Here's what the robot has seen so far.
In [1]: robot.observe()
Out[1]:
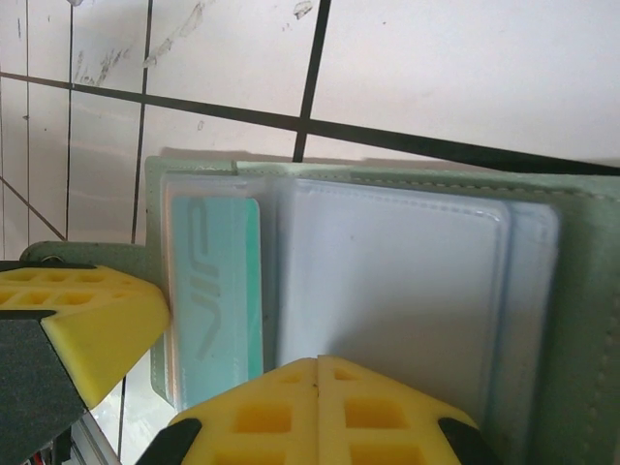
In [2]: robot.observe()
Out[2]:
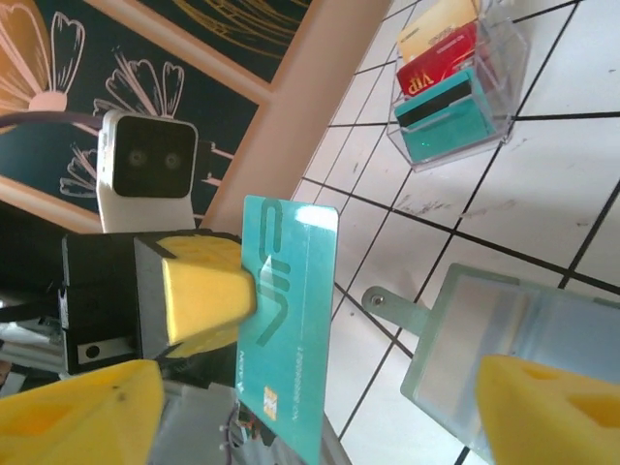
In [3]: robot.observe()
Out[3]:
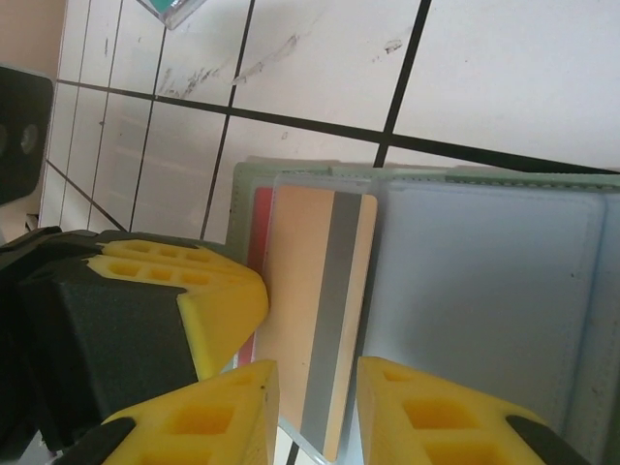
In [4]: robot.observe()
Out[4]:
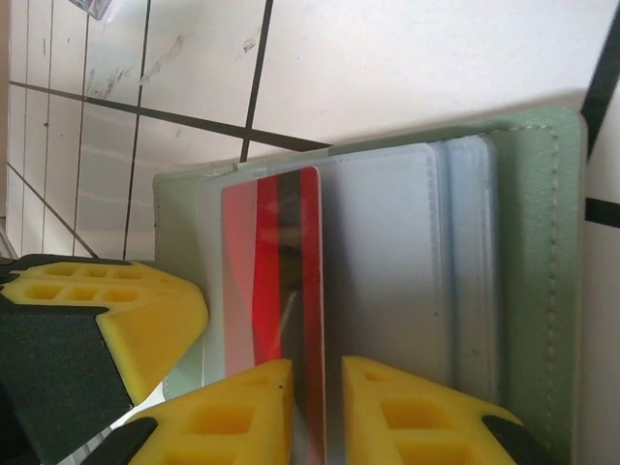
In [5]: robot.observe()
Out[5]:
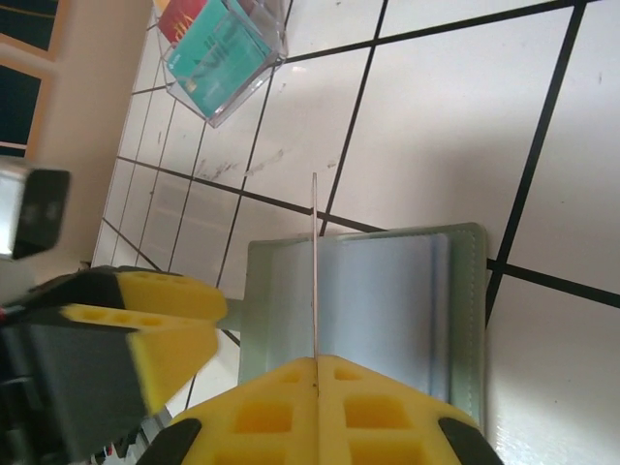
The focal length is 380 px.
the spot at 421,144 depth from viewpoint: 17.7 centimeters
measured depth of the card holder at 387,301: 16.7 centimeters
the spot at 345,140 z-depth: 21.5 centimeters
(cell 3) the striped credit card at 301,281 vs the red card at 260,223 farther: The red card
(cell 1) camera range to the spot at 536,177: 6.7 centimeters
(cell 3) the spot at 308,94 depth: 15.4 centimeters
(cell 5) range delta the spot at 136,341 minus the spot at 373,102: -5.9 centimeters
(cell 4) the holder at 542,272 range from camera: 7.0 centimeters
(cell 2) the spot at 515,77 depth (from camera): 30.4 centimeters
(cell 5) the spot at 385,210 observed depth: 18.6 centimeters
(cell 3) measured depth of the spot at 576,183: 8.8 centimeters
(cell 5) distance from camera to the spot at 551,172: 13.3 centimeters
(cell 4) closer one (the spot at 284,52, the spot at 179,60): The spot at 284,52
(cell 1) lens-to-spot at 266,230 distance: 10.6 centimeters
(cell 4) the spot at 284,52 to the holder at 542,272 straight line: 9.7 centimeters
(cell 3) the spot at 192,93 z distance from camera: 22.2 centimeters
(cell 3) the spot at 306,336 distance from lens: 13.5 centimeters
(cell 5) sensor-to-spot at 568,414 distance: 11.9 centimeters
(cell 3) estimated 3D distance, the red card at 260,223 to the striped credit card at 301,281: 3.5 centimeters
